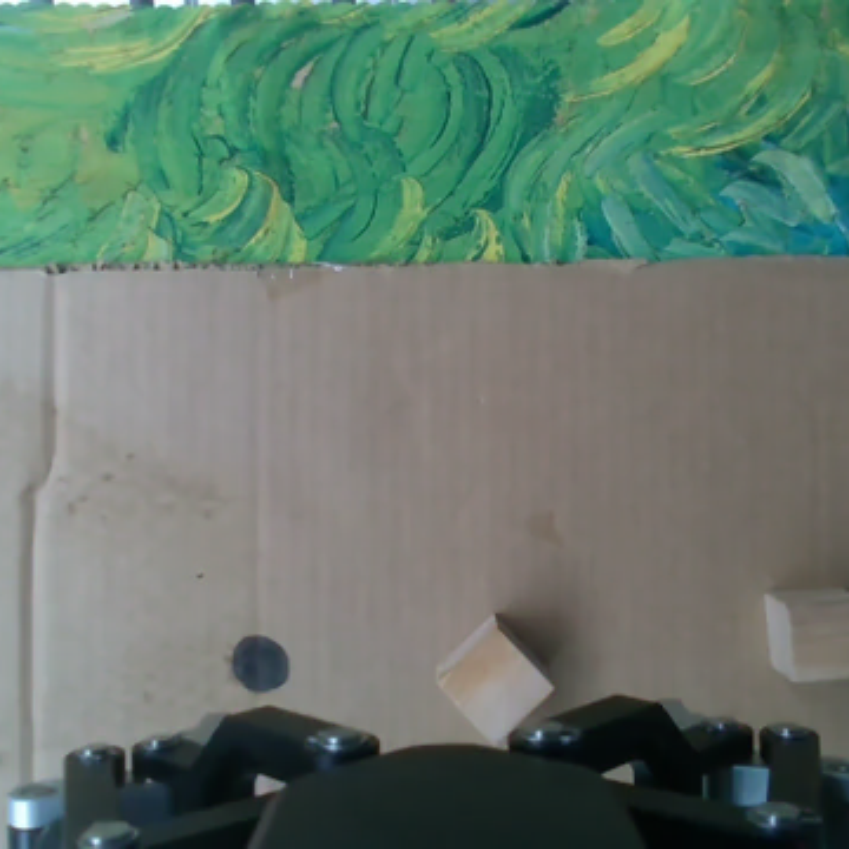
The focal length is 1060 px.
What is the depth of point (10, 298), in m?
0.41
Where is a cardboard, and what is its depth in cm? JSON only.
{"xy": [90, 472], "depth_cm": 41.3}
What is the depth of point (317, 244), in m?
0.42
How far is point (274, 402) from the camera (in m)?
0.41
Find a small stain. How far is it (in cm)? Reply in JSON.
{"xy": [258, 661], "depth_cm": 41.3}
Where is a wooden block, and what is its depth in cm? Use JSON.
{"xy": [819, 616], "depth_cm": 39.0}
